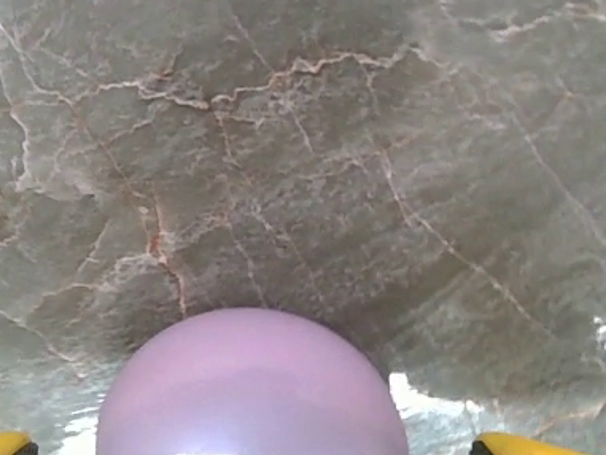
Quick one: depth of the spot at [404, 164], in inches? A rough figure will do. 4 in.
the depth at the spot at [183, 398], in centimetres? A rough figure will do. 9 cm.
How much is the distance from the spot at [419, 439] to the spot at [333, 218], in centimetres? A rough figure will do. 4 cm.
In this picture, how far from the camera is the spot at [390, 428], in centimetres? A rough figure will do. 10 cm.
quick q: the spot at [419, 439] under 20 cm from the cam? Yes.
